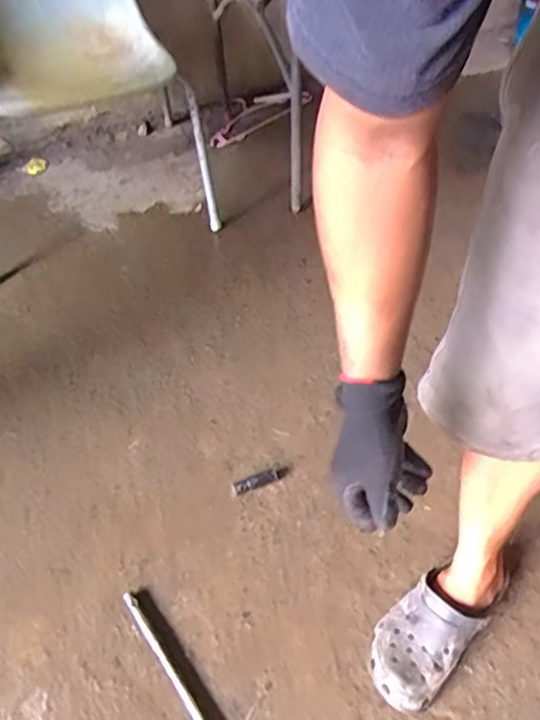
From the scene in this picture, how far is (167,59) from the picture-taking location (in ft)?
4.85

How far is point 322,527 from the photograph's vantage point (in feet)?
3.38

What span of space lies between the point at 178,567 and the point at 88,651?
6.93 inches

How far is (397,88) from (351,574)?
2.612ft

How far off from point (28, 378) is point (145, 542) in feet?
1.57

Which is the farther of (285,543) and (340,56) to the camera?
(285,543)

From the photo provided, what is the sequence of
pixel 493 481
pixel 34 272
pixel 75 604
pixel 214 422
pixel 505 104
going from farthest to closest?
pixel 34 272 → pixel 214 422 → pixel 75 604 → pixel 493 481 → pixel 505 104

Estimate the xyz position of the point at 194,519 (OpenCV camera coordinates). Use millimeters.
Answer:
(-128, 270, 1058)

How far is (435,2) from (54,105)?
4.348 feet

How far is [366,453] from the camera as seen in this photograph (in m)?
0.55

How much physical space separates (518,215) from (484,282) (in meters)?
0.10

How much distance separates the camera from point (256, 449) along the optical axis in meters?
1.14

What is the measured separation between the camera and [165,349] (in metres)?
1.35

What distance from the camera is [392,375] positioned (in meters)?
0.53

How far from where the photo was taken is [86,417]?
122.6 cm

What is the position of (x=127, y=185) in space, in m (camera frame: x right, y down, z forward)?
(-0.405, -0.496, 1.817)

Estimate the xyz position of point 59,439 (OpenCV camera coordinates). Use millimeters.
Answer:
(-394, 150, 1183)

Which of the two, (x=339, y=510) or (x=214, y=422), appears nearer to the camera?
(x=339, y=510)

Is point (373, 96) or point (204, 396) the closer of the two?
point (373, 96)

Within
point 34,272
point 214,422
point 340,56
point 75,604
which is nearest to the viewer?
point 340,56

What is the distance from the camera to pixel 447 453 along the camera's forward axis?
1.06m

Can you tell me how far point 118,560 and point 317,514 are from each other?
0.33 metres

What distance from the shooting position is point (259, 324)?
4.501 feet
